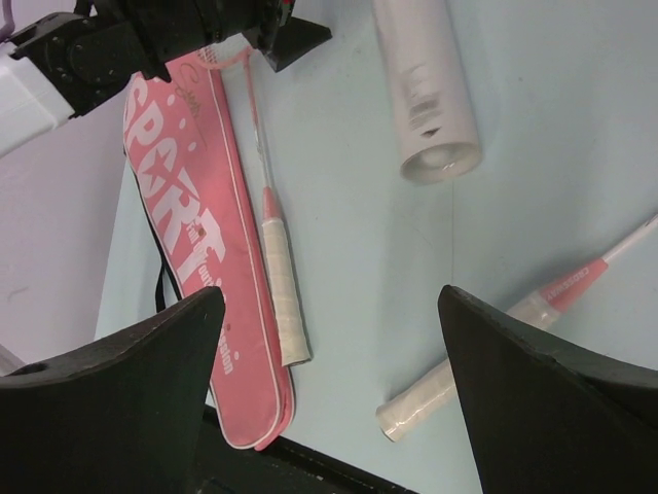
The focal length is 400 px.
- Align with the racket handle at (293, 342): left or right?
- Should be left.
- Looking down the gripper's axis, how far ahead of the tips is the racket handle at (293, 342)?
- The racket handle at (293, 342): 10.3 centimetres.
